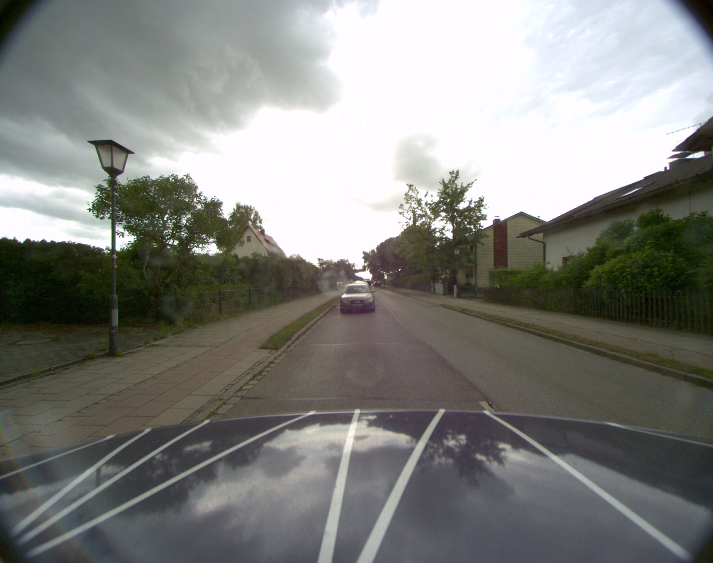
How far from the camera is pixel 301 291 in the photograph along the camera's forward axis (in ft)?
72.0

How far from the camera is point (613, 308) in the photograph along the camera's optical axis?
7847 millimetres

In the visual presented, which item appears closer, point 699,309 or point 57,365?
point 57,365

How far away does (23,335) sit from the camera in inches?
270

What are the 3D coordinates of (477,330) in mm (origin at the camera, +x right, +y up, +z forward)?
(3913, -1504, 8218)

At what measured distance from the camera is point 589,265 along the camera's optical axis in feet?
31.1

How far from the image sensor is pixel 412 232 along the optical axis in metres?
28.2

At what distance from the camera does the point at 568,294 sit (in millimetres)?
9597

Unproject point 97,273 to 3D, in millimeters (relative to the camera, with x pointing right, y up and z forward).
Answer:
(-8332, 349, 8004)

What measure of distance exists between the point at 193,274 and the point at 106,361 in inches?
214

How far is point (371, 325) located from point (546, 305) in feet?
25.6

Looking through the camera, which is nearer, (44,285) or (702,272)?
(702,272)

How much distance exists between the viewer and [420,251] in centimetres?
2550

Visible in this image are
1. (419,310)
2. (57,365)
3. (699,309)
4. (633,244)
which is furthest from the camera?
(419,310)

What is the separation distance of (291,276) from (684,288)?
768 inches

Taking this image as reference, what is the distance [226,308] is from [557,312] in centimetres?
1349

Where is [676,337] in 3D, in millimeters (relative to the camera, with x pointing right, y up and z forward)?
(7920, -1310, 6217)

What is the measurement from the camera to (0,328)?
303 inches

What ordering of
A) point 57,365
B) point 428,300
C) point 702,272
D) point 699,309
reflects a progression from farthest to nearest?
1. point 428,300
2. point 702,272
3. point 699,309
4. point 57,365

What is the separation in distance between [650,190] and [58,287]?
23.1 meters

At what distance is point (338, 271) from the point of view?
3887cm

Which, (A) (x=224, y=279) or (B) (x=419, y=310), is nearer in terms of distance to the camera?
(A) (x=224, y=279)

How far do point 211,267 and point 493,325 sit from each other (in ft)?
39.6
